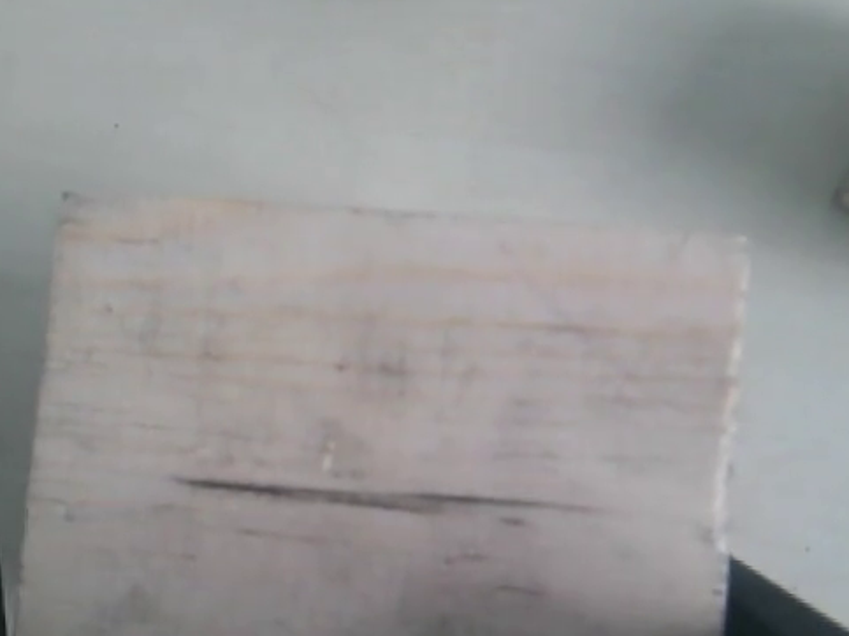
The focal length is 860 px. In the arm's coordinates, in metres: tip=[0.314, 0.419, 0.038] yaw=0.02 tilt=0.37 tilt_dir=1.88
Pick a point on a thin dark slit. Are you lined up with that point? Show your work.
Thin dark slit: at (378, 498)
Spot straight below the gripper: (318, 587)
Offset right in the picture ≈ 0.008 m
Offset up in the picture ≈ 0.017 m
Picture right, in the arm's axes = (cos(yaw), sin(yaw)) = (cos(0.02), sin(0.02)) = (1.000, 0.020)
Picture up, in the arm's axes = (-sin(yaw), cos(yaw)) = (-0.020, 1.000)
Move = offset right × picture right + offset up × picture up = 0.008 × (1.000, 0.020) + 0.017 × (-0.020, 1.000) = (0.008, 0.017) m
Goal = tip + move = (0.314, 0.419) + (0.008, 0.017) = (0.322, 0.436) m
Length of the move = √(0.008² + 0.017²) = 0.019 m
Lined up (within 0.02 m)? 0.019 < 0.02, so yes
